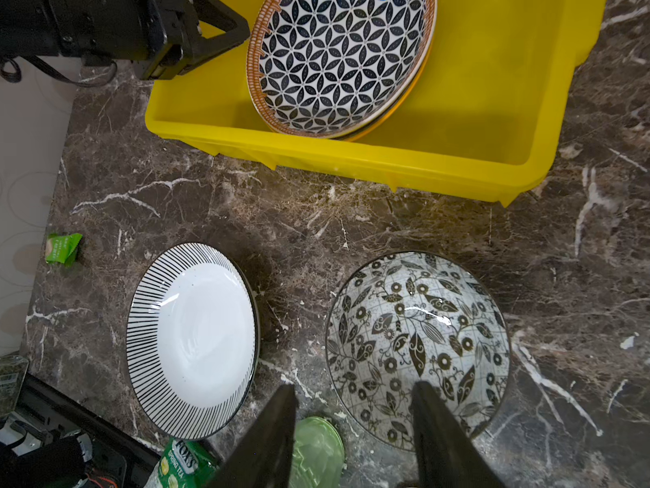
Operator: Horizontal alignment with the yellow plastic bin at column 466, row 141 requires moving which way, left or right?
Robot: right
Operator: Compute the distance along the gripper's forward axis from the finger tips to the yellow plastic bin.
Robot: ~20.8 centimetres
